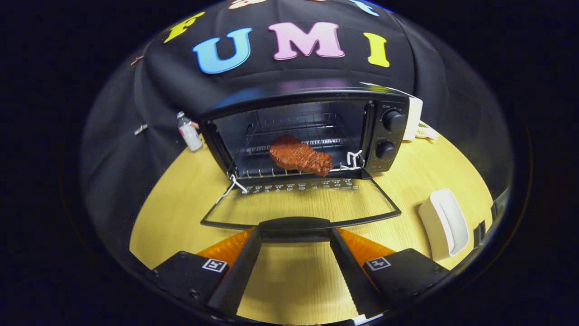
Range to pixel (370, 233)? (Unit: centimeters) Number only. 18.5
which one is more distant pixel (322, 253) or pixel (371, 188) pixel (371, 188)
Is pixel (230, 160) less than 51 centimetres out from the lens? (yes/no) Yes.
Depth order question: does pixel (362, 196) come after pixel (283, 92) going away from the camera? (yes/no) Yes.
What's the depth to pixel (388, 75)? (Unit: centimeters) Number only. 56.3
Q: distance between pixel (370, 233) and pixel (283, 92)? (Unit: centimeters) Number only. 26.4
